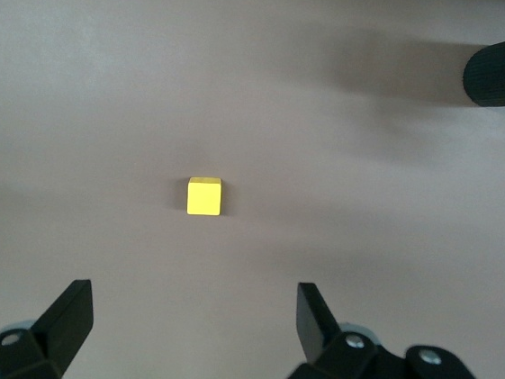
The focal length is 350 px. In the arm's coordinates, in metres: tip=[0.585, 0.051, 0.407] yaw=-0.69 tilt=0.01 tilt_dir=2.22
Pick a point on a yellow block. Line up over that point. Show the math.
Yellow block: pixel (203, 196)
Where the gripper would land: (214, 172)
Error right in the picture ≈ -0.015 m
Error up in the picture ≈ -0.028 m
Picture right, in the arm's axes = (cos(yaw), sin(yaw)) = (cos(-0.69), sin(-0.69)) = (0.771, -0.637)
Picture up, in the arm's axes = (-sin(yaw), cos(yaw)) = (0.637, 0.771)
Move = error right × picture right + error up × picture up = -0.015 × (0.771, -0.637) + (-0.028) × (0.637, 0.771) = (-0.029, -0.012) m
Goal = tip + move = (0.585, 0.051) + (-0.029, -0.012) = (0.556, 0.039) m
Distance to move = √((-0.029)² + (-0.012)²) = 0.031 m
Already lined up (within 0.02 m)? 0.031 ≥ 0.02, so no
